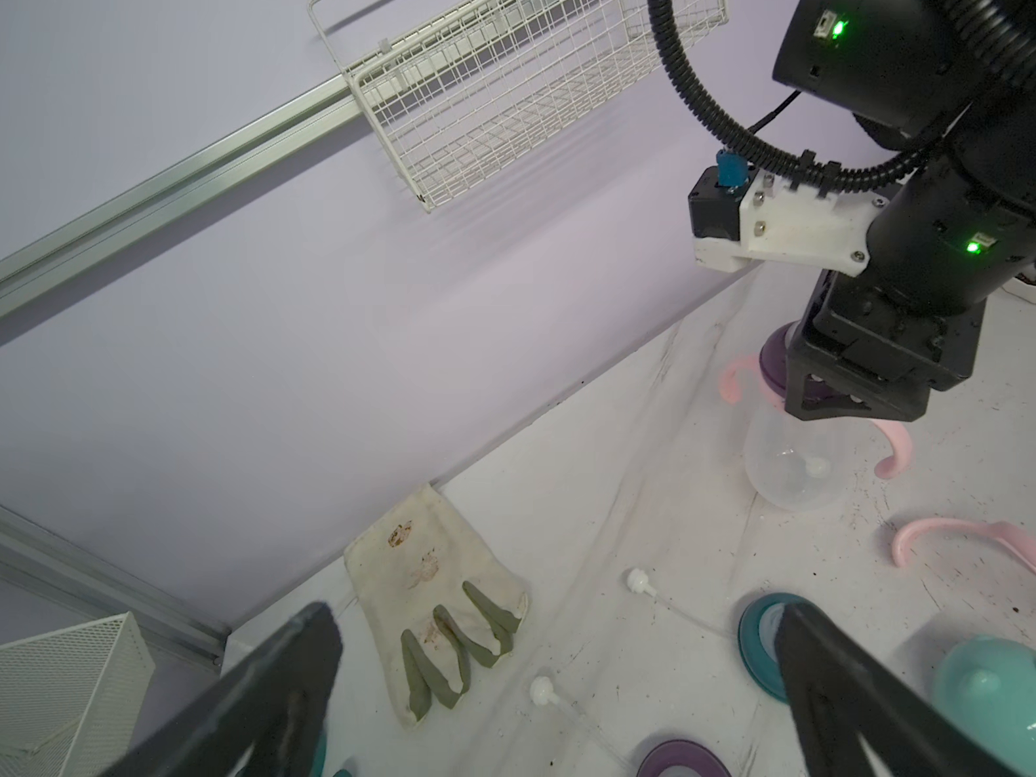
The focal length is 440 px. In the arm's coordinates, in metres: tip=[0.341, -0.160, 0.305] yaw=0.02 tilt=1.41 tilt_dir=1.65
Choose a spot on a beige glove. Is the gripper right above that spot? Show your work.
Beige glove: at (441, 598)
Where the gripper would land: below the image
Gap right in the image ≈ -0.243 m
Gap up in the image ≈ 0.190 m
Image right, in the arm's axes = (cos(yaw), sin(yaw)) = (cos(0.02), sin(0.02)) = (1.000, 0.020)
Image up, in the arm's axes = (-sin(yaw), cos(yaw)) = (-0.020, 1.000)
Move = gap right × image right + gap up × image up = -0.243 × (1.000, 0.020) + 0.190 × (-0.020, 1.000) = (-0.247, 0.185) m
Goal = tip + move = (0.341, -0.160) + (-0.247, 0.185) = (0.094, 0.025) m
Length of the move = √((-0.247)² + 0.185²) = 0.309 m
Lined up (within 0.02 m)? 0.309 ≥ 0.02, so no
